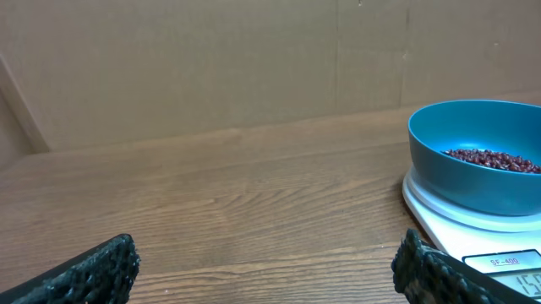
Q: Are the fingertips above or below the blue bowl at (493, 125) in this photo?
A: below
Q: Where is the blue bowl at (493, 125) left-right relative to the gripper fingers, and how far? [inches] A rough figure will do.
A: right 11 inches
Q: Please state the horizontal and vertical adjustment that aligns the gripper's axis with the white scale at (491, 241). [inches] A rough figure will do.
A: right 8 inches / down 5 inches
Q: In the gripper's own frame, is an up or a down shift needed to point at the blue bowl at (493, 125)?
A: down
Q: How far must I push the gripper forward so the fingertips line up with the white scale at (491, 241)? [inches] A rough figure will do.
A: 5 inches
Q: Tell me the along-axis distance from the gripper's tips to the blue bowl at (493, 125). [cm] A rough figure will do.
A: 26 centimetres
